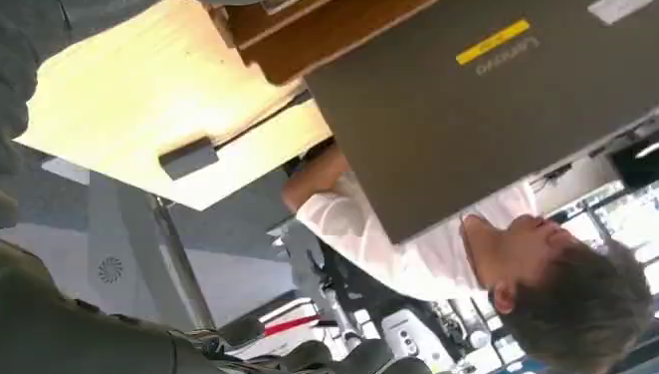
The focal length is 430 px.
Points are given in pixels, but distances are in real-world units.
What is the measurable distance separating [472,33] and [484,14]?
0.087 ft

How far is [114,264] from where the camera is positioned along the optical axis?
4.661 ft

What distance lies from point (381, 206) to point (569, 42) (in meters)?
0.230

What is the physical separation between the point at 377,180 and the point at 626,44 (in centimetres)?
24.5

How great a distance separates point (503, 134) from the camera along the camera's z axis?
0.386 metres

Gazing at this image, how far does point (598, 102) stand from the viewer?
37.3cm

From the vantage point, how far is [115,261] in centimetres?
142.3

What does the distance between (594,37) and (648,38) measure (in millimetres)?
40

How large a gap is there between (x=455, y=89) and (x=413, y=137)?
0.064m

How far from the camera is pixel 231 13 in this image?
0.846 feet

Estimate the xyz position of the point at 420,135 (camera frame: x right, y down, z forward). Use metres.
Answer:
(0.085, -0.048, 0.413)

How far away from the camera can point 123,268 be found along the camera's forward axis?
1412 mm

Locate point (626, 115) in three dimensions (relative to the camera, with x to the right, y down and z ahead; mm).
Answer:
(241, -58, 360)

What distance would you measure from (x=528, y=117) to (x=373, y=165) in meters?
0.141

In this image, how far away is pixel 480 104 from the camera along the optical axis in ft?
1.338

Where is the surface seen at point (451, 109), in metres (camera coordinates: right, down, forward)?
(0.115, -0.073, 0.416)

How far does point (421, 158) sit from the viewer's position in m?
0.401

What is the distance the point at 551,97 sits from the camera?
388mm
